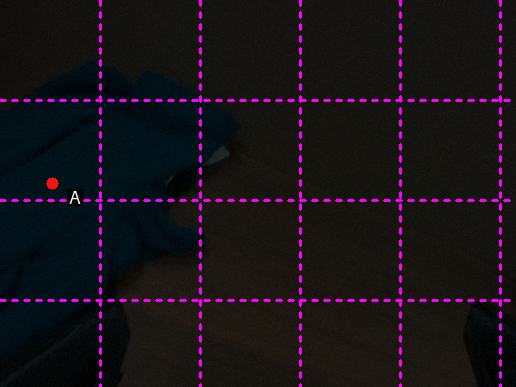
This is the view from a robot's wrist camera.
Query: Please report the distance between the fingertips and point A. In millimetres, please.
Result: The gap between the jaw tips and point A is about 327 millimeters.
